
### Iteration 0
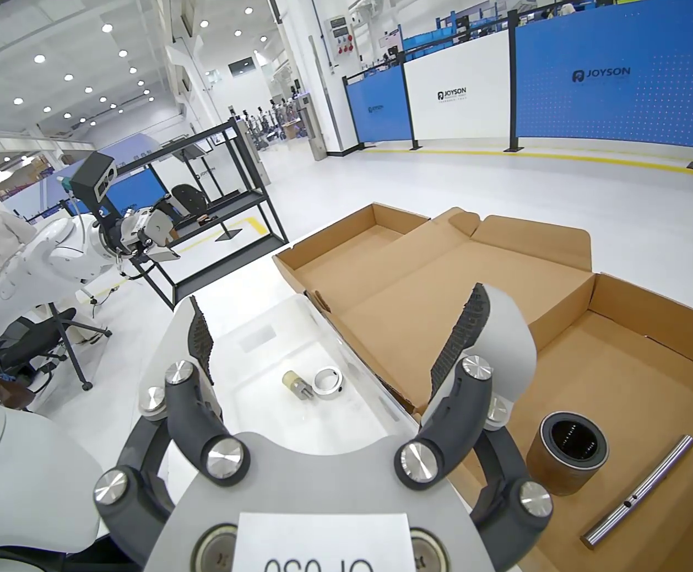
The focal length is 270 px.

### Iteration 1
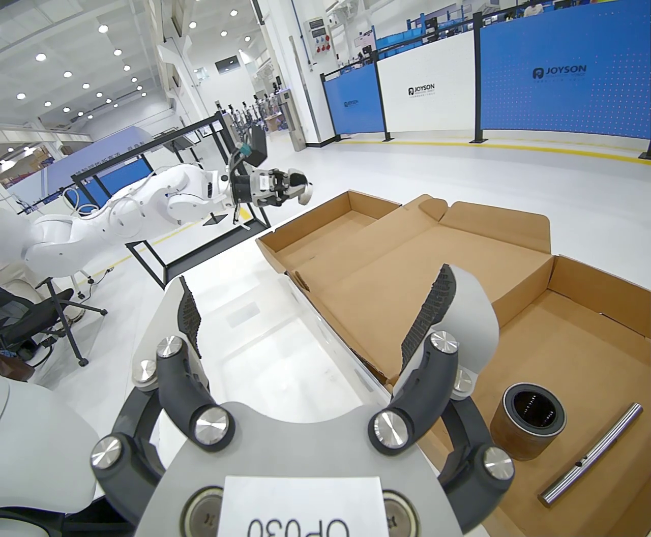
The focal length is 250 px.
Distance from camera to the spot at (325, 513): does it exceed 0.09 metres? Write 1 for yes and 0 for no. 0
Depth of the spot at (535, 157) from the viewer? 1.98 metres
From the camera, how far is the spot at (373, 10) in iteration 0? 4.04 metres
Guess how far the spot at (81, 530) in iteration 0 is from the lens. 0.31 metres
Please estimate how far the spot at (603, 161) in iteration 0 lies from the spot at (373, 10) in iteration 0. 4.33 metres
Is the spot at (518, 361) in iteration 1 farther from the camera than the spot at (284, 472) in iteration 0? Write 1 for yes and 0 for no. 1
